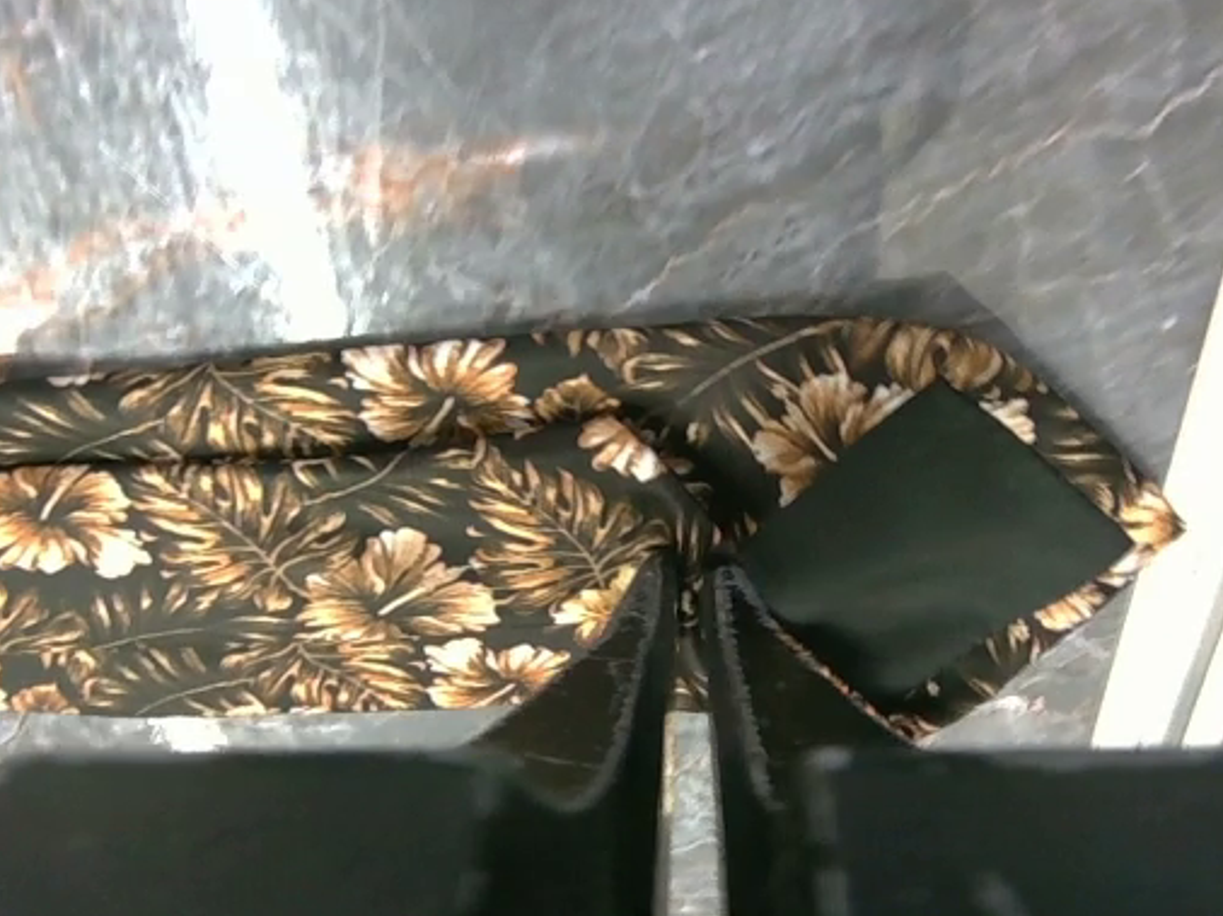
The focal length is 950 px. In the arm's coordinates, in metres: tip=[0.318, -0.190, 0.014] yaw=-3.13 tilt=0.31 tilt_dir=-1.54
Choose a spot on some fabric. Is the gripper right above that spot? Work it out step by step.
Fabric: at (378, 528)
Spot straight below the gripper: (691, 578)
Gap right in the picture: about -0.048 m
Gap up in the picture: about 0.011 m
Picture right, in the arm's axes = (cos(yaw), sin(yaw)) = (cos(-3.13), sin(-3.13)) = (-1.000, -0.012)
Picture up, in the arm's axes = (-sin(yaw), cos(yaw)) = (0.012, -1.000)
Move = gap right * picture right + gap up * picture up = -0.048 * (-1.000, -0.012) + 0.011 * (0.012, -1.000) = (0.048, -0.010) m
Target = tip + move = (0.318, -0.190) + (0.048, -0.010) = (0.366, -0.200) m
Length of the move = sqrt(0.048^2 + (-0.010)^2) = 0.049 m
Lined up (within 0.02 m)? 0.049 >= 0.02, so no
